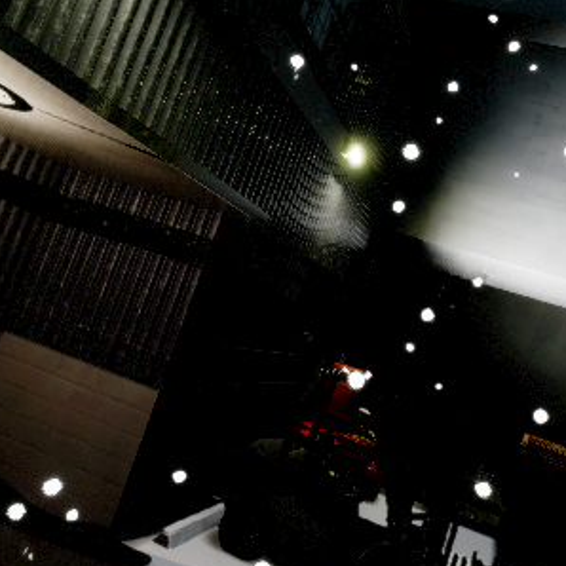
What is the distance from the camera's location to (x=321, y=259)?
9.75m

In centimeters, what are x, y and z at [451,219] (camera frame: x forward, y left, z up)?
(1274, -369, 141)

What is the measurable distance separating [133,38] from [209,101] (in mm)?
1176

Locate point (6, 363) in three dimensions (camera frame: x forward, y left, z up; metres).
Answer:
(7.02, 2.88, -0.83)

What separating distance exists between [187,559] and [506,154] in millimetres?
10067

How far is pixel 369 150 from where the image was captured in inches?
407

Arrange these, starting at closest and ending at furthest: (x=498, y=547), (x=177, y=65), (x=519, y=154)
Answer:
(x=177, y=65) → (x=498, y=547) → (x=519, y=154)

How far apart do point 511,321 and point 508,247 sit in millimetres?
4185

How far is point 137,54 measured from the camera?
4577 mm

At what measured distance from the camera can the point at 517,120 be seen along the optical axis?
12557mm

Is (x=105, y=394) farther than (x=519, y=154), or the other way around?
(x=519, y=154)

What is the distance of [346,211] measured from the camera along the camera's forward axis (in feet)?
33.4

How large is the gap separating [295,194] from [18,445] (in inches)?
166

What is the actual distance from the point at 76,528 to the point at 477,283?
510cm

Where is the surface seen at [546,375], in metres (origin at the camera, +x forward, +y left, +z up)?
(15.26, -6.96, -2.39)

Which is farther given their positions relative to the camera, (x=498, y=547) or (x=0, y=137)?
(x=498, y=547)

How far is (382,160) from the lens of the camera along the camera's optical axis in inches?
444

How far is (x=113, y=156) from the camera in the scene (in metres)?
5.12

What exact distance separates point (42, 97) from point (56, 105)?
10 centimetres

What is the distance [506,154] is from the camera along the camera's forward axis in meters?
12.5

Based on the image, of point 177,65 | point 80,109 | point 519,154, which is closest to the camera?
point 80,109

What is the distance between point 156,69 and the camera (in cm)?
481
